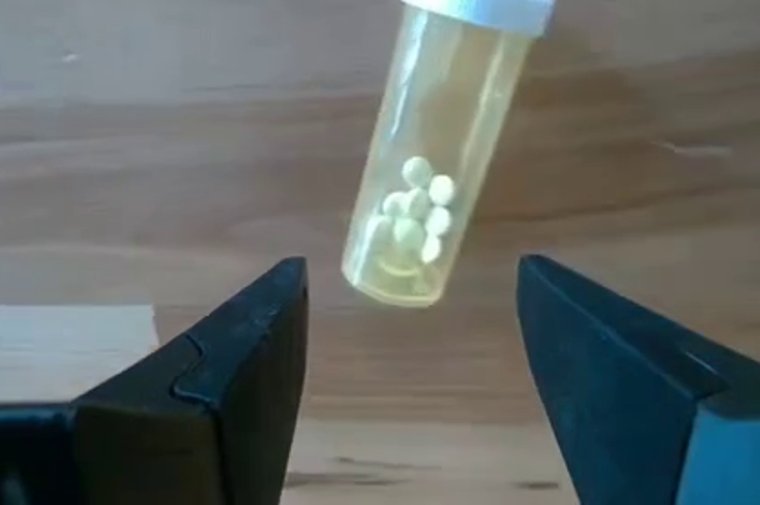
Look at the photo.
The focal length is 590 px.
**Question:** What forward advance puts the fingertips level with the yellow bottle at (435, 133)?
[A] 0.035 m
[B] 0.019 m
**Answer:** [B]

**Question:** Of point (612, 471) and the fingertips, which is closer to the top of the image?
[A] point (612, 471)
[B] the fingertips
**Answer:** [B]

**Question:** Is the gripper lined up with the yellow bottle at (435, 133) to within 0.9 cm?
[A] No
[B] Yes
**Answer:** [A]

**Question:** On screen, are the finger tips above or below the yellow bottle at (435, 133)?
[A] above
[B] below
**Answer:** [B]

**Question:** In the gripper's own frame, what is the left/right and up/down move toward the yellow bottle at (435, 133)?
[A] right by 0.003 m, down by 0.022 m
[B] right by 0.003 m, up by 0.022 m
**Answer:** [B]

